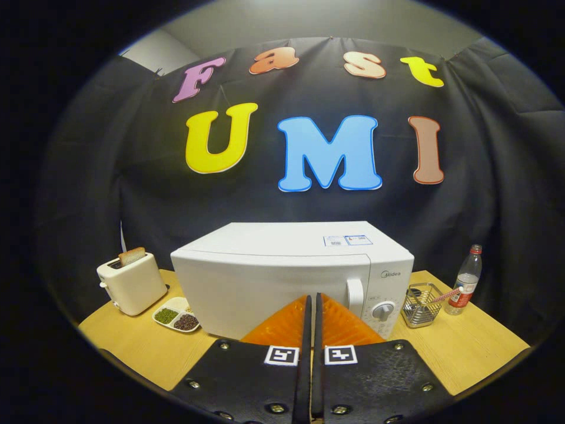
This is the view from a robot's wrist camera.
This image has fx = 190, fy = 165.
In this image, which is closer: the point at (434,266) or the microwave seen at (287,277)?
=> When the point at (434,266) and the microwave seen at (287,277) are compared by distance to the camera, the closer is the microwave seen at (287,277).
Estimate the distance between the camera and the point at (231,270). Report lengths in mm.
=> The distance between the camera and the point at (231,270) comes out to 250 millimeters.
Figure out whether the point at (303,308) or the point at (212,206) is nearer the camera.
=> In this photo, of the point at (212,206) and the point at (303,308), the one closer to the camera is the point at (303,308).
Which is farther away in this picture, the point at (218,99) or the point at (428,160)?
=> When the point at (218,99) and the point at (428,160) are compared by camera distance, the farther is the point at (218,99).
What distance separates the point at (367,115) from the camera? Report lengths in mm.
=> The range from the camera to the point at (367,115) is 546 millimeters.
